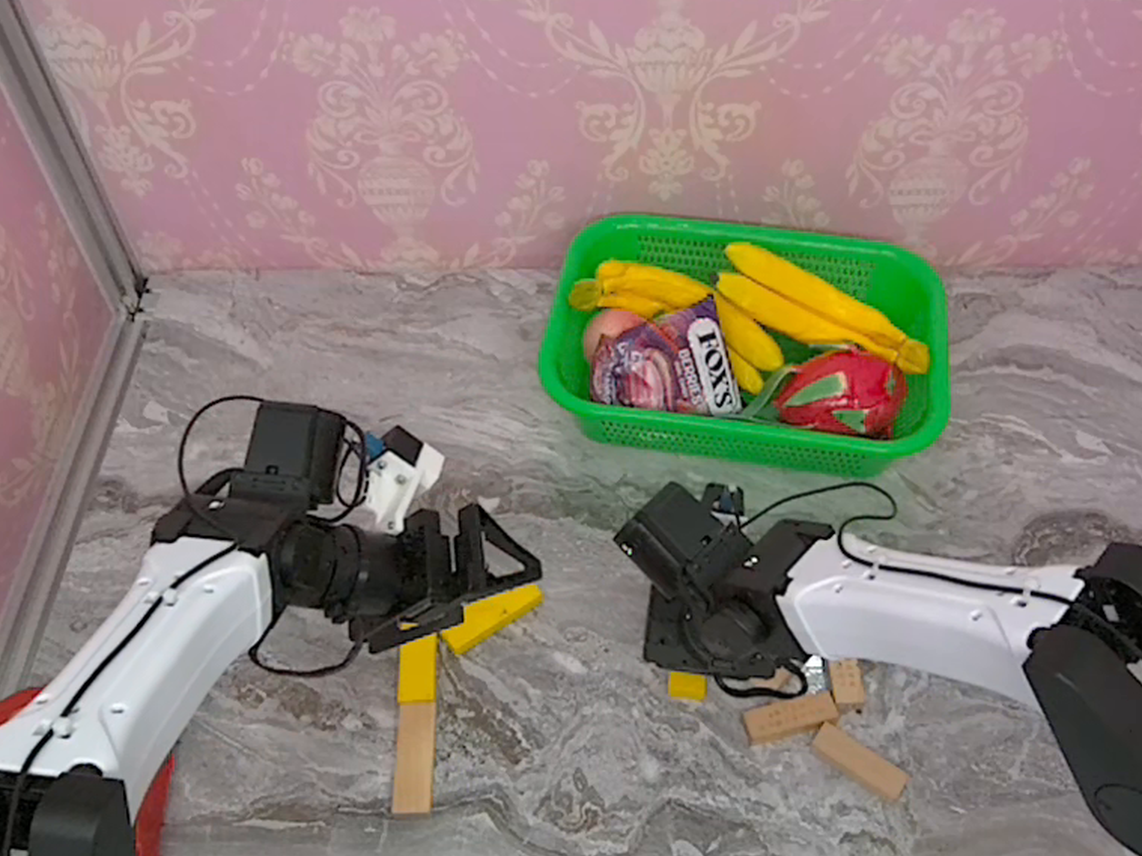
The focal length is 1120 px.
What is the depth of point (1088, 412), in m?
1.119
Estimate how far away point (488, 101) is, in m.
1.078
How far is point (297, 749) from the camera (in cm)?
90.4
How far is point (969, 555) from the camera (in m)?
1.018
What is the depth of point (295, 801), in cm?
87.8
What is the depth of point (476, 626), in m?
0.963
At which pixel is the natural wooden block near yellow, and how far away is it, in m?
(413, 722), 0.906 m
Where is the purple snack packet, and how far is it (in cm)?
(671, 358), 106.2 cm
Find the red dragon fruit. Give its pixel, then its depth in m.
(847, 390), 1.016 m
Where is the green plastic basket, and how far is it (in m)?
(909, 285), 1.125 m
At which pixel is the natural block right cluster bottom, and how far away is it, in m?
(838, 748), 0.894 m
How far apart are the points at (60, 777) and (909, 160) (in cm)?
95.0
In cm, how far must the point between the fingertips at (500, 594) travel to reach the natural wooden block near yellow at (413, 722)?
15.5
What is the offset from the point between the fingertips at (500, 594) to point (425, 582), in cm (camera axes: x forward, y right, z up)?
-9.7, -4.1, 2.6
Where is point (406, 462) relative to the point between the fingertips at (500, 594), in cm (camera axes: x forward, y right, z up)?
-2.6, -6.6, 10.1
